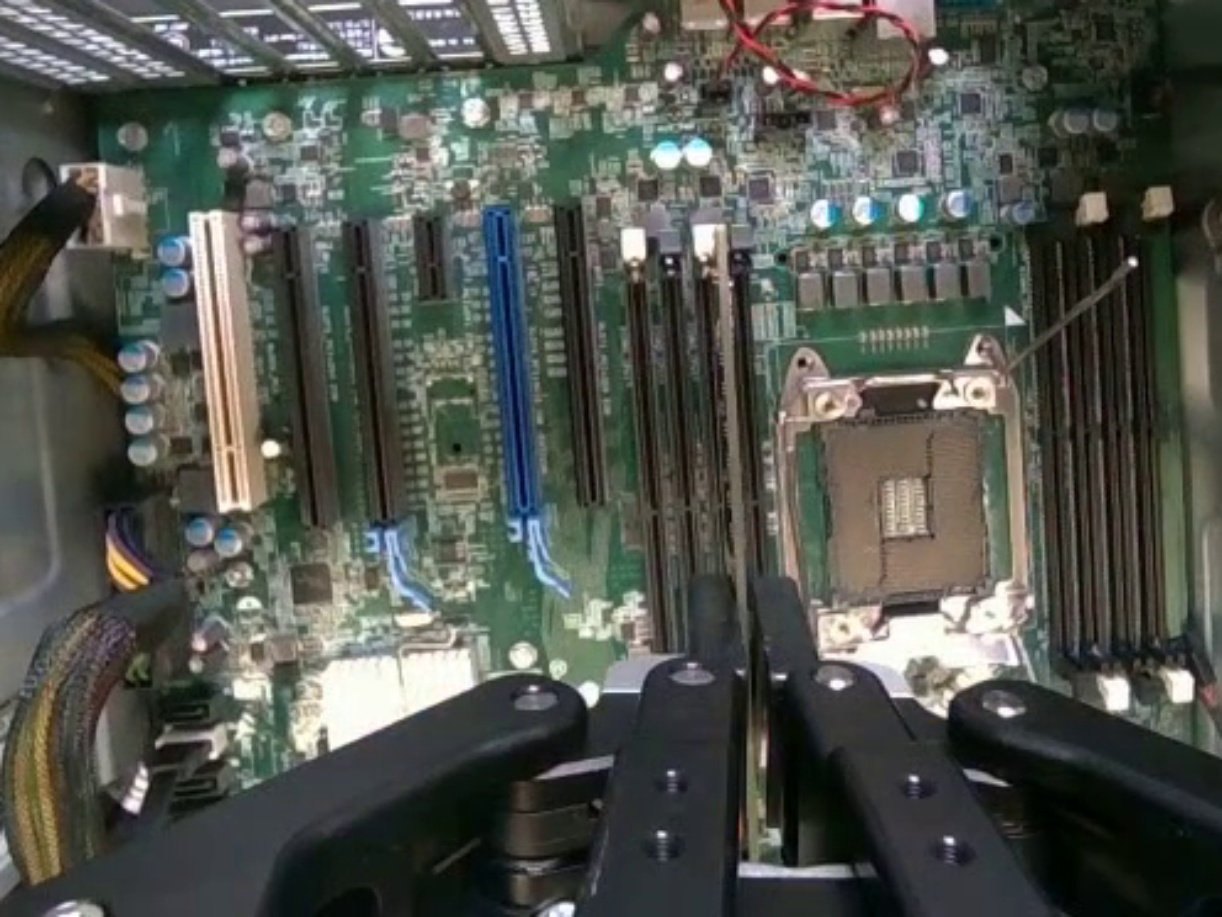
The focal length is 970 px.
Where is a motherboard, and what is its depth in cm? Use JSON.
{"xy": [501, 351], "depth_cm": 28.7}
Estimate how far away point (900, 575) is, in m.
0.303
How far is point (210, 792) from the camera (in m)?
0.292
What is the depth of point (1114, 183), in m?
0.301
